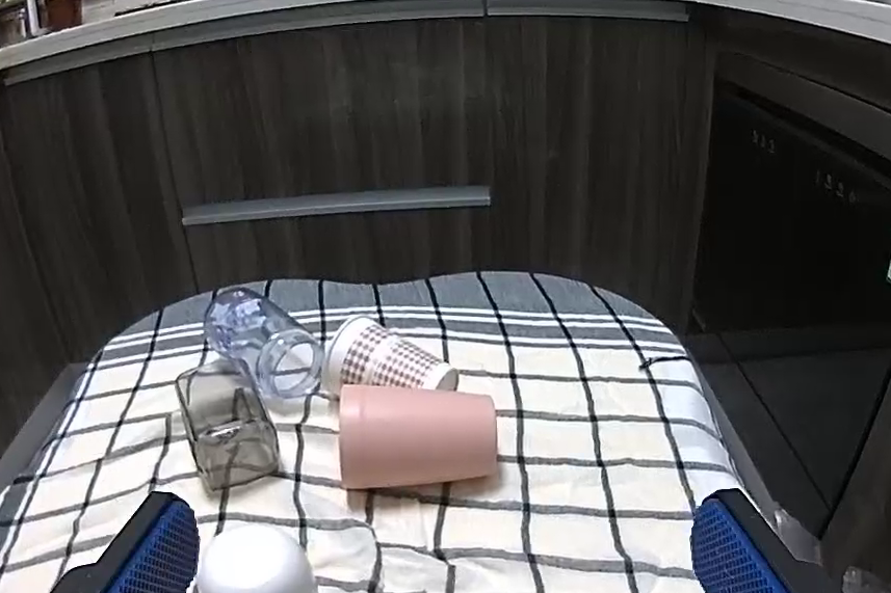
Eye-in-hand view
> Okay, and how long is the pink cup at pixel (402, 437)?
That's around 0.104 m.
> check: width of the pink cup at pixel (402, 437) < 0.1 m? Yes or no?
yes
> Estimate the distance from the camera to the pink cup at pixel (402, 437).
It's about 0.416 m away.
